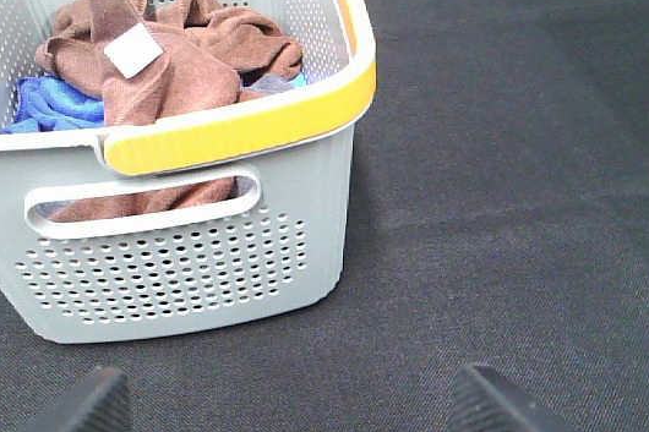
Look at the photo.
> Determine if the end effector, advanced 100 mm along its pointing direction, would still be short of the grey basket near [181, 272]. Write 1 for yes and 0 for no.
1
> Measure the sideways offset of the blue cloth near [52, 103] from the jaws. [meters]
It comes to 0.180 m left.
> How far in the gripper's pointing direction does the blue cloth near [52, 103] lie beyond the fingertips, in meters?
0.390 m forward.
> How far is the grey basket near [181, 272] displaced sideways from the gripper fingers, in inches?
Roughly 2.4 in left.
